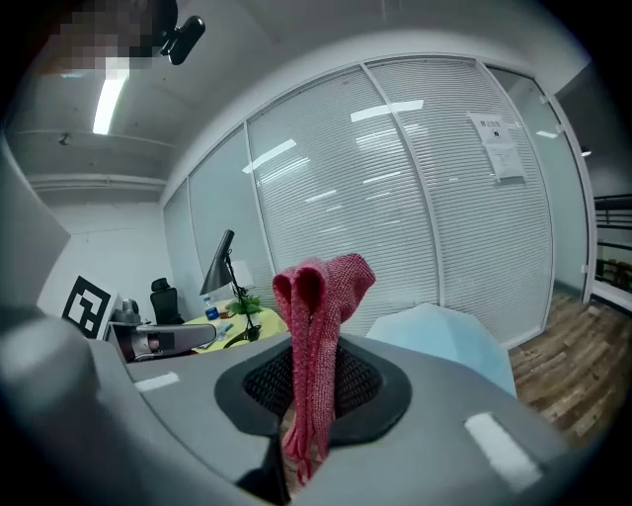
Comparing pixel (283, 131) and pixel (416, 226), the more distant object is pixel (283, 131).
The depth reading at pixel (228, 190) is 117.2 cm.
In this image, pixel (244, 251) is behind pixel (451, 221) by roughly 52.0 cm.
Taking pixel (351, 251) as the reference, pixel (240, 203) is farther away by 23.4 cm.
